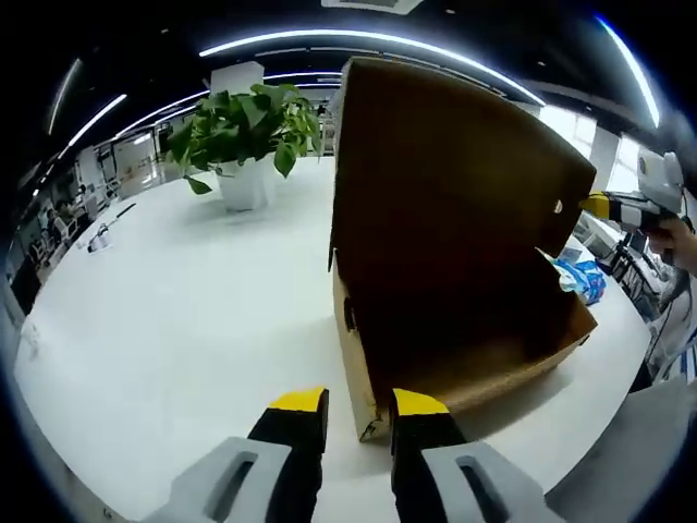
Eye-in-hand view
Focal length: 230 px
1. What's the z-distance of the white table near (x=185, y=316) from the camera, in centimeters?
24.2 centimeters
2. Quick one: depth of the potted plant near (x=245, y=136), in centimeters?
32.1 centimeters
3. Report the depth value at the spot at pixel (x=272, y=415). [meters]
0.077 meters
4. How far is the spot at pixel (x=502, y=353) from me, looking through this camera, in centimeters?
23.1 centimeters
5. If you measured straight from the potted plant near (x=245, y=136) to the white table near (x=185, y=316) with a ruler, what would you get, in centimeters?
32.5 centimeters
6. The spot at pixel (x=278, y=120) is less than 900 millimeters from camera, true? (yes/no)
yes
